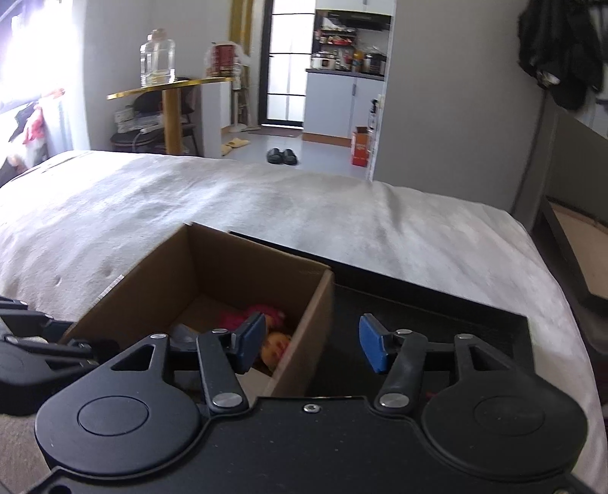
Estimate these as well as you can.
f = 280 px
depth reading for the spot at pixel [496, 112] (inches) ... 42
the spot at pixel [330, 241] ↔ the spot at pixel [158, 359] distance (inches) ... 14
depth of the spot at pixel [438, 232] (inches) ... 18
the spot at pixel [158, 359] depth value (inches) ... 3
